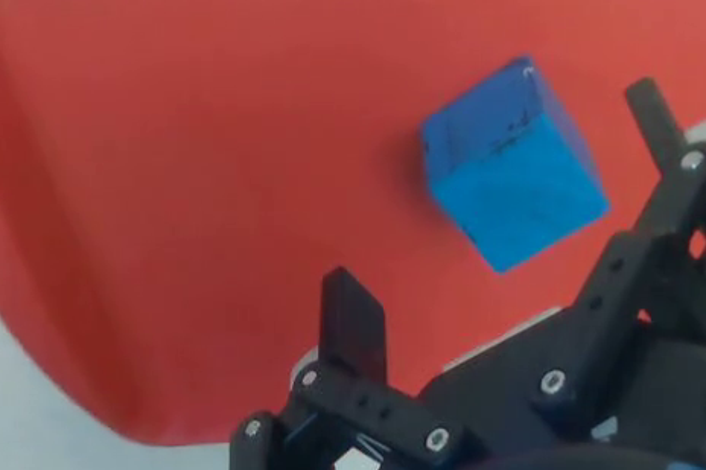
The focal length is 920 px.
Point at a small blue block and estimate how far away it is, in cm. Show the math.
Pixel: (513, 175)
Endpoints: (462, 97), (556, 240)
Apparent size = √((556 − 462)² + (240 − 97)²) = 171 px
True size ≈ 6.5 cm
Distance from the camera = focal length × true size ÷ apparent size = 920 × 6.5 ÷ 171 = 35.0 cm
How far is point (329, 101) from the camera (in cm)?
35.6
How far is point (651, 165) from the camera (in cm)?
37.4
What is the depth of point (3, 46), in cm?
33.8
